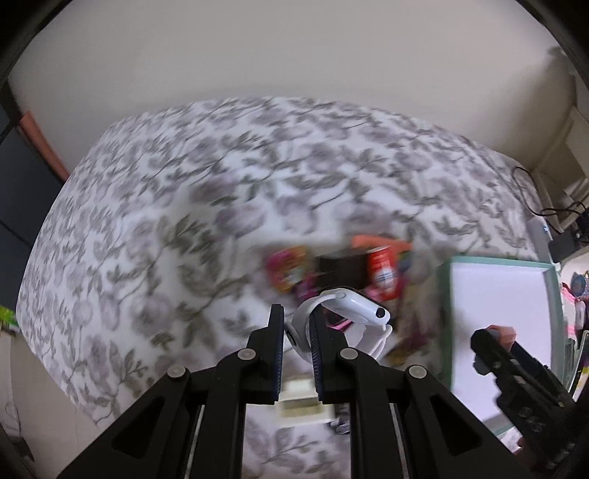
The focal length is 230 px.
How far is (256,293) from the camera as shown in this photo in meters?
0.234

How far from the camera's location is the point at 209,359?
205 mm

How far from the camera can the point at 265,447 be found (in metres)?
0.164

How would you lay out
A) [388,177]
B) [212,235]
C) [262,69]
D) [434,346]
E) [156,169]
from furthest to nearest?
[262,69]
[156,169]
[388,177]
[212,235]
[434,346]

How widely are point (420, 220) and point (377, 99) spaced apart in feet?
0.963

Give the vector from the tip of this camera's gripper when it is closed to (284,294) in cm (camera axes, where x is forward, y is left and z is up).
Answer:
(10.1, 1.0, -0.7)

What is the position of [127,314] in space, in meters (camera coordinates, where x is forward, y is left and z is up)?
(0.226, 0.213, -0.078)

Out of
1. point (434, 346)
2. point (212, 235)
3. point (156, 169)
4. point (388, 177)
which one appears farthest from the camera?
point (156, 169)

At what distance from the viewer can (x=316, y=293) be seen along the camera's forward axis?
0.673 ft

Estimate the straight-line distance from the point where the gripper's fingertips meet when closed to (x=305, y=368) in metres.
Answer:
0.105

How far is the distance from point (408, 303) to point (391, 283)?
1.62 inches

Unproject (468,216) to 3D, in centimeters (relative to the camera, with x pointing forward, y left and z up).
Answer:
(26.2, -26.3, 5.5)

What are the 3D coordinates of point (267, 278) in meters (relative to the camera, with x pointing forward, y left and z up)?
(0.241, 0.028, -0.027)

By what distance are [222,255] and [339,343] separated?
0.660 feet

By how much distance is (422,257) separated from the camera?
242 millimetres

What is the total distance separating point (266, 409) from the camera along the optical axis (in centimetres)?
18.3

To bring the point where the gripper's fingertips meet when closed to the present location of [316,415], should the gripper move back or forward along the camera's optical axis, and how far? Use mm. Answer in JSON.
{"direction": "forward", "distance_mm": 26}

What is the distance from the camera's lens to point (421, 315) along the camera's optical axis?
21.4cm

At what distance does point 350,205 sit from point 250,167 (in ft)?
0.500

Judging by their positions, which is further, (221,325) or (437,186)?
(437,186)

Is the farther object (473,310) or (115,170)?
(115,170)

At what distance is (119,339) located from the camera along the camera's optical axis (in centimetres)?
21.2

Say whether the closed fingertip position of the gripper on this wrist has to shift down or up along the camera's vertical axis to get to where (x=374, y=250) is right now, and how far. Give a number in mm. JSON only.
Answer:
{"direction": "up", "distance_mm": 38}

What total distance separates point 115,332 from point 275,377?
277mm

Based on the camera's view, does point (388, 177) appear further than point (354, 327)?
Yes

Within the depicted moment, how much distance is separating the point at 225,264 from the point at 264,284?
0.172 ft

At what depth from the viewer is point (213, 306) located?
0.753 feet
